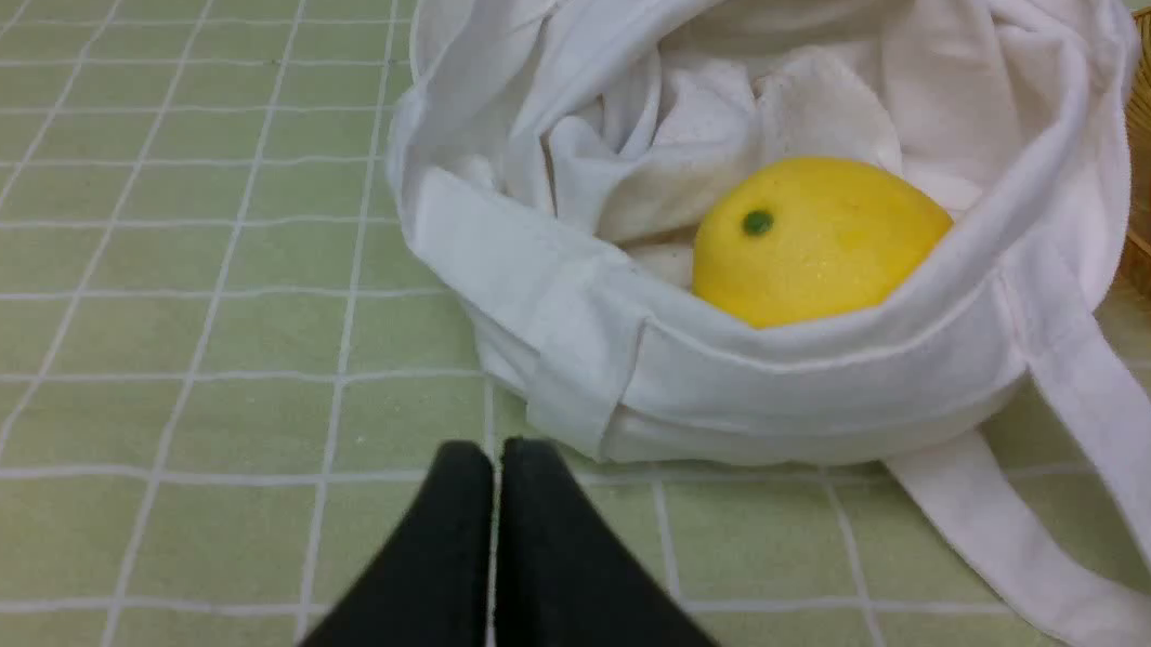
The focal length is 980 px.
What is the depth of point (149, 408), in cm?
30.2
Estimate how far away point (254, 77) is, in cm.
45.2
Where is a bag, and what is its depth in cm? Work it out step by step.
Position in the image: (751, 388)
Edges: (417, 257), (1119, 257)
Size in pixels = 1119 - 417 = 702 px
Actual size: about 16.8 cm
Distance from the camera = focal length * actual size / size in pixels = 980 * 16.8 / 702 = 23.5 cm
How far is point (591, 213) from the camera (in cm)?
26.6
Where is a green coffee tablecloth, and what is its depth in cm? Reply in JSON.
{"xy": [102, 301], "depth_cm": 33.9}
